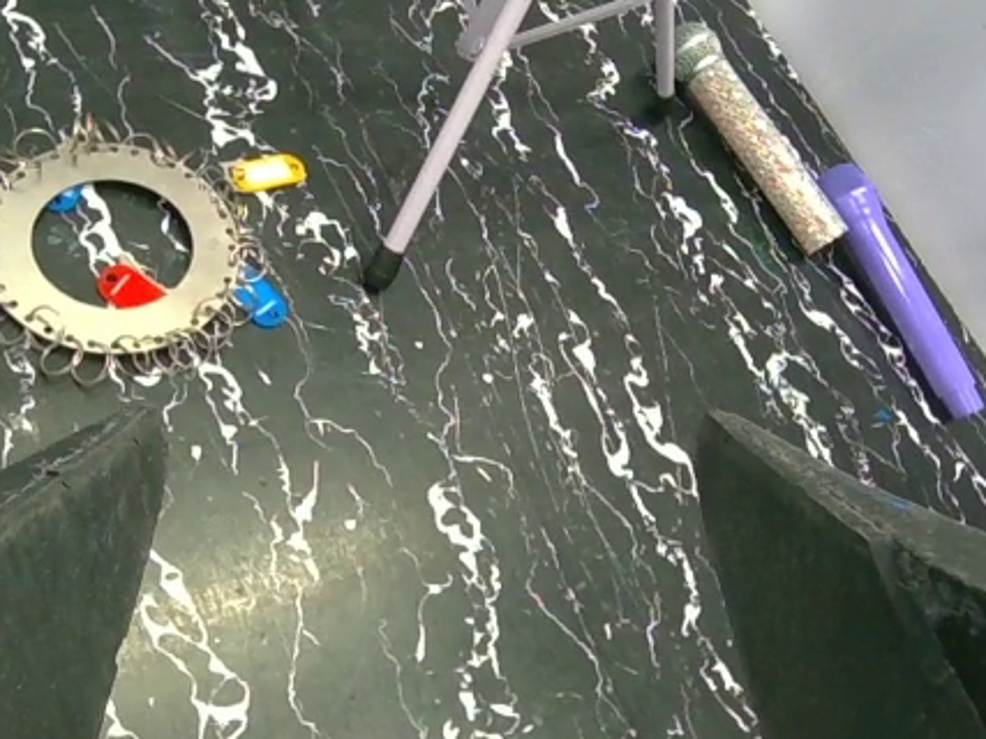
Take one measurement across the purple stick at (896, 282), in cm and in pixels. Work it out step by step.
True span ≈ 23.2 cm
Edges: (835, 166), (966, 416)
Span in the image = √((966 − 835)² + (416 − 166)²) = 282 px
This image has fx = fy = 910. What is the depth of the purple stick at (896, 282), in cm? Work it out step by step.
Distance = focal length × true span ÷ span in the image = 910 × 23.2 ÷ 282 = 74.9 cm
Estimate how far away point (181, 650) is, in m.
0.42
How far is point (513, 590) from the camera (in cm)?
50.8
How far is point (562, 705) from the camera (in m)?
0.49
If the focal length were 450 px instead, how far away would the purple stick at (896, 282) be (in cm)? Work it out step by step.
Distance = focal length × true span ÷ span in the image = 450 × 23.2 ÷ 282 = 37.0 cm
